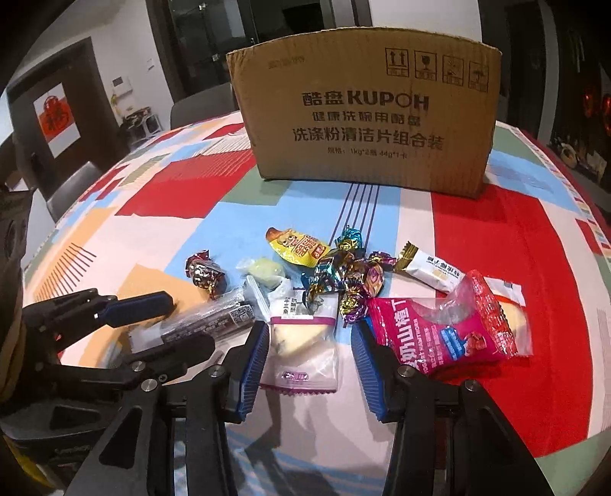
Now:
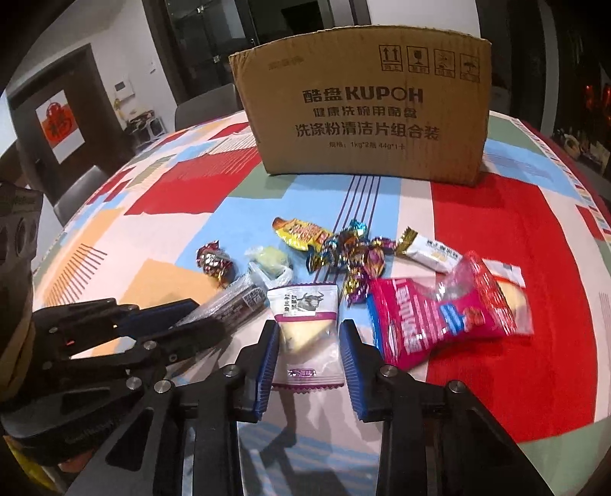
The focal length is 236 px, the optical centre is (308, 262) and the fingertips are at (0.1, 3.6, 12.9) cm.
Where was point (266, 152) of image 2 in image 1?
[261, 156]
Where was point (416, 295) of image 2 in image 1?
[416, 318]
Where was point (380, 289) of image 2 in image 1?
[379, 309]
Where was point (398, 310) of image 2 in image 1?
[397, 333]
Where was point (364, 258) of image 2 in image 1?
[363, 277]
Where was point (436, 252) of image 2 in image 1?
[437, 269]
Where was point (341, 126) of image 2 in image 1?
[341, 131]
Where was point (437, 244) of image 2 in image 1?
[438, 261]
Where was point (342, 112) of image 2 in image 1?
[342, 117]
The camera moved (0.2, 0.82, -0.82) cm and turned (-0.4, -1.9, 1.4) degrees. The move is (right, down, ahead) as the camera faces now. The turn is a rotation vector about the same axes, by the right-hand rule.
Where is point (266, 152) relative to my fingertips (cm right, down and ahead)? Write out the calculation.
Match in image 1: (261, 156)
Lens distortion: small
Without the rotation = (261, 156) rotated by (0.4, 1.9, -1.4) degrees = (266, 156)
Parallax in y = 156 - 152 = 4 px, too small to triangulate
Estimated depth ≈ 23.3 cm
Right of the camera ≈ -4.6 cm
Down from the camera ≈ -11.9 cm
Offset = (right, down, depth) - fingertips = (-4.6, -11.9, 23.3) - (0.1, 3.6, 12.9) = (-4.7, -15.5, 10.4) cm
Would closing now pinch that exact spot? no
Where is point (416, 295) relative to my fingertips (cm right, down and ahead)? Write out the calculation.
Match in image 1: (416, 318)
Lens distortion: too large to triangulate
Estimated depth ≈ 11.2 cm
Right of the camera ≈ 5.5 cm
Down from the camera ≈ 1.7 cm
Offset = (right, down, depth) - fingertips = (5.5, 1.7, 11.2) - (0.1, 3.6, 12.9) = (5.4, -1.9, -1.7) cm
Would closing now pinch that exact spot? no
